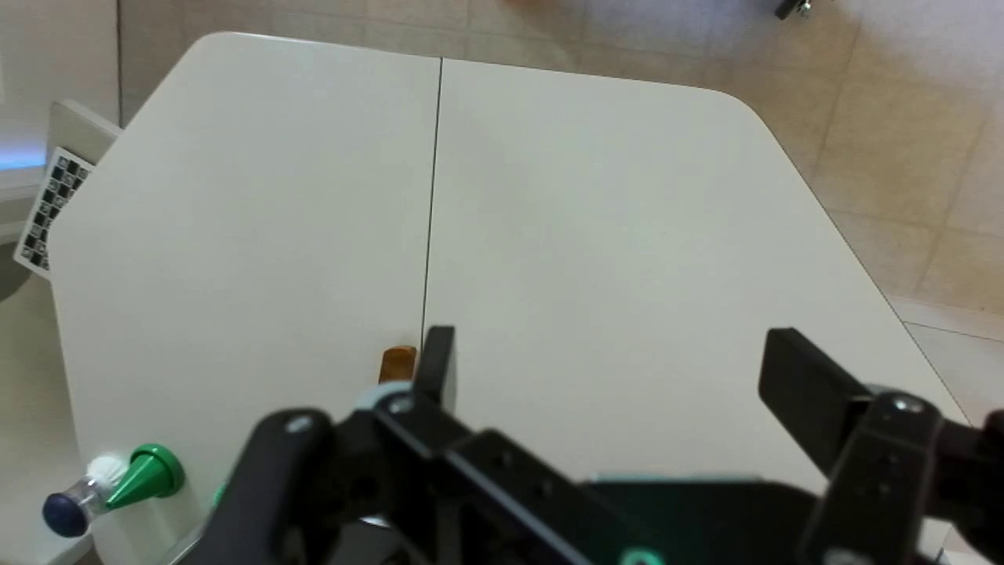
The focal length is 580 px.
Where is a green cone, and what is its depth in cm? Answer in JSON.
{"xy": [154, 475], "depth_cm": 66.1}
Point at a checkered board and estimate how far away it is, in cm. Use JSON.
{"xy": [67, 169], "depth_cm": 87.8}
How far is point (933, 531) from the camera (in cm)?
47.3
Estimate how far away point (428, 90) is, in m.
0.461
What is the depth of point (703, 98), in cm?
40.9
